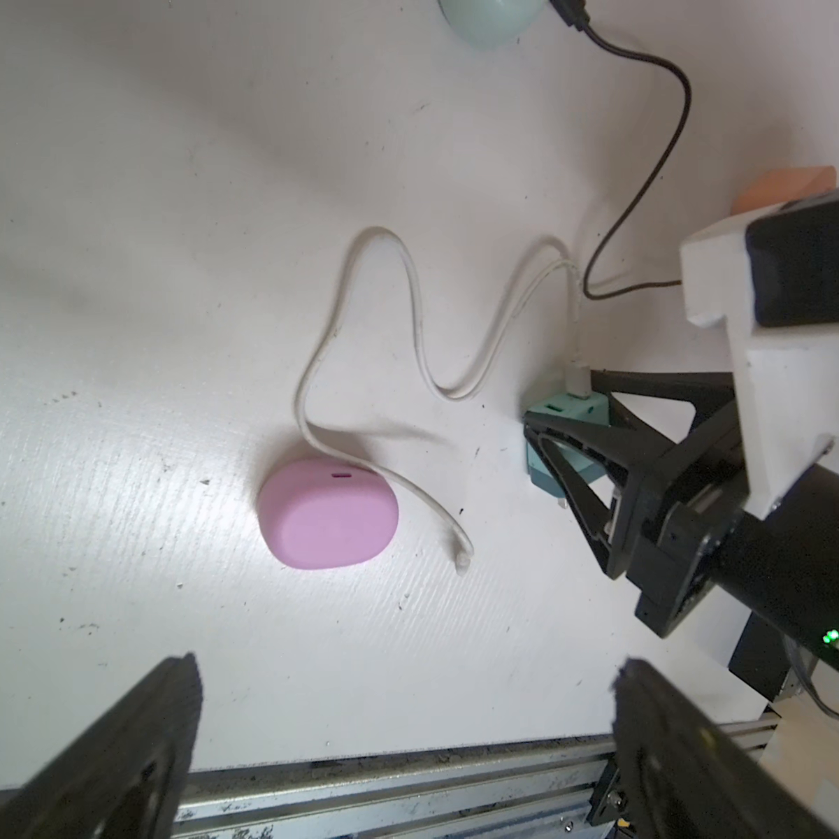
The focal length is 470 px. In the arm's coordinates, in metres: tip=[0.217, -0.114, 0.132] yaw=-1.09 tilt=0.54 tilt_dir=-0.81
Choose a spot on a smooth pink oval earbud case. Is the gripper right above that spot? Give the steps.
Smooth pink oval earbud case: pixel (326, 505)
Spot straight below the gripper: (260, 461)
Offset right in the image ≈ 0.019 m
Offset up in the image ≈ -0.012 m
Image right, in the arm's axes = (cos(yaw), sin(yaw)) = (cos(-1.09), sin(-1.09)) = (0.462, -0.887)
Image up, in the arm's axes = (-sin(yaw), cos(yaw)) = (0.887, 0.462)
Move = offset right × image right + offset up × image up = 0.019 × (0.462, -0.887) + (-0.012) × (0.887, 0.462) = (-0.002, -0.022) m
Target = tip + move = (0.217, -0.114) + (-0.002, -0.022) = (0.215, -0.136) m
Length of the move = √((-0.002)² + (-0.022)²) = 0.022 m
Lined up (within 0.02 m)? 0.022 ≥ 0.02, so no
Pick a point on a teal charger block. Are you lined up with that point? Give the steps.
Teal charger block: pixel (569, 403)
Spot straight below the gripper: (260, 461)
Offset right in the image ≈ 0.161 m
Offset up in the image ≈ 0.003 m
Image right, in the arm's axes = (cos(yaw), sin(yaw)) = (cos(-1.09), sin(-1.09)) = (0.462, -0.887)
Image up, in the arm's axes = (-sin(yaw), cos(yaw)) = (0.887, 0.462)
Move = offset right × image right + offset up × image up = 0.161 × (0.462, -0.887) + 0.003 × (0.887, 0.462) = (0.077, -0.141) m
Target = tip + move = (0.217, -0.114) + (0.077, -0.141) = (0.294, -0.255) m
Length of the move = √(0.077² + (-0.141)²) = 0.161 m
Lined up (within 0.02 m)? 0.161 ≥ 0.02, so no
